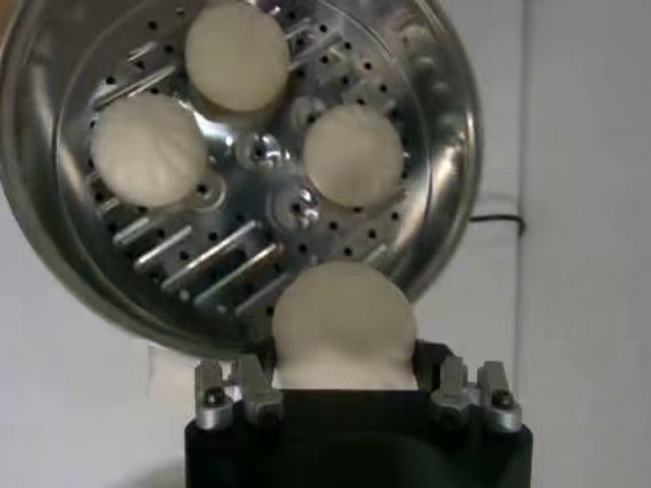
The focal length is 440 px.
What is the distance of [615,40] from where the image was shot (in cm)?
41.7

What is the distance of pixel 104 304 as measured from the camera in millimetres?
246

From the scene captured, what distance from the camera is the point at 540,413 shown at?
448 mm

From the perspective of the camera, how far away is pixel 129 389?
42.1 cm

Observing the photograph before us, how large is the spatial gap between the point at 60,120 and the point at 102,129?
42 millimetres

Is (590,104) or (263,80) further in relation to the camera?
(590,104)

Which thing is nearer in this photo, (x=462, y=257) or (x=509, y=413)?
(x=509, y=413)

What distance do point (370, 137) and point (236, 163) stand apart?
4.03 inches

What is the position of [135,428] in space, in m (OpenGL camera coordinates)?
(-0.184, -0.180, -0.418)

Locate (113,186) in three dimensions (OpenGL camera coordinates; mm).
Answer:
(-138, 38, -282)

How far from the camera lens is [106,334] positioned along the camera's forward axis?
1.392 ft

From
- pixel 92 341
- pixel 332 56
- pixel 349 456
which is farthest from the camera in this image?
pixel 92 341

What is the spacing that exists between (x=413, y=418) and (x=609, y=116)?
1.324ft

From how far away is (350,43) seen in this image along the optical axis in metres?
0.338

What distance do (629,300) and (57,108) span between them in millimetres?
468

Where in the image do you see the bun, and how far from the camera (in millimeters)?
[342,325], 211 millimeters

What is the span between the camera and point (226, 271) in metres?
0.315

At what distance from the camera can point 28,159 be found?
25.9 centimetres
